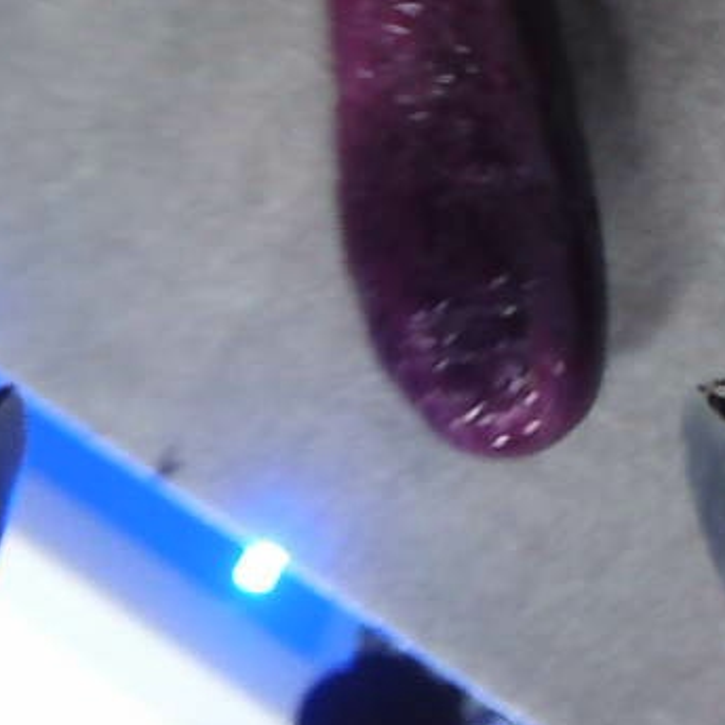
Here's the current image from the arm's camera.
Input: How much up-down offset separates the eggplant from the TCP's approach line in the tool frame? Roughly is fine.
Output: The eggplant is 32 mm up.
Input: If we only count the gripper's forward direction, how far is the eggplant from the fingertips? Roughly is fine.
Output: 33 mm more.
Input: lateral offset of the eggplant from the gripper fingers? Roughly is fine.
Output: Roughly 15 mm to the right for the eggplant.
